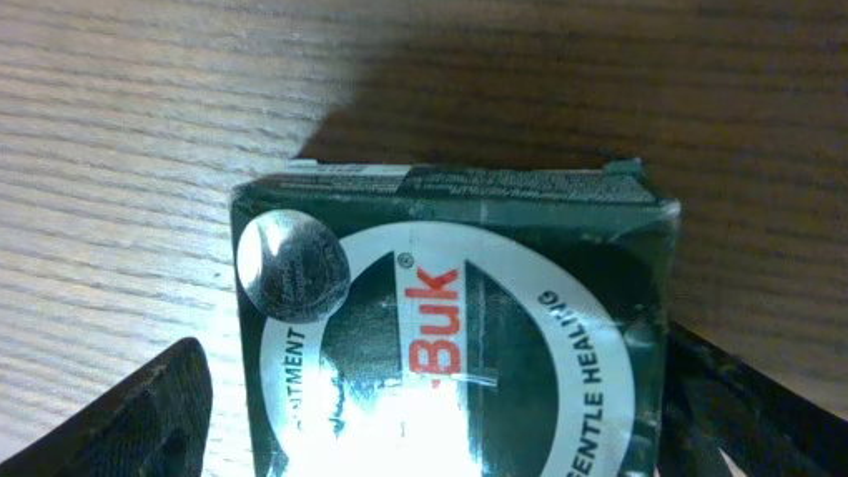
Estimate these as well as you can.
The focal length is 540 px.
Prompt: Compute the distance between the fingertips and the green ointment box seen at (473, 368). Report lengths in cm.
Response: About 2.2 cm.

